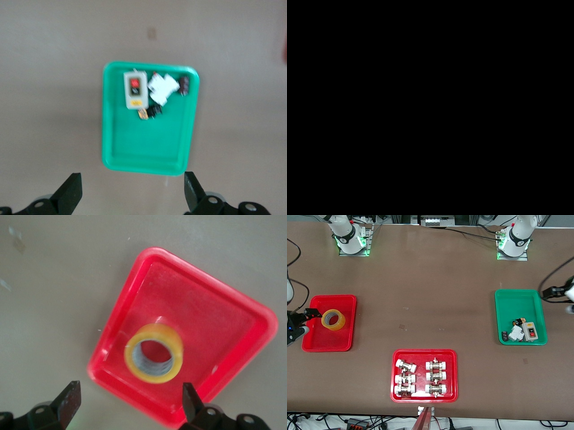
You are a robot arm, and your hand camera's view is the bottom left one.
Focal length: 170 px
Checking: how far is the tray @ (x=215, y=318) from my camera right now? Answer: 323 mm
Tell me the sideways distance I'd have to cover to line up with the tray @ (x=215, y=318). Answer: 144 mm to the right
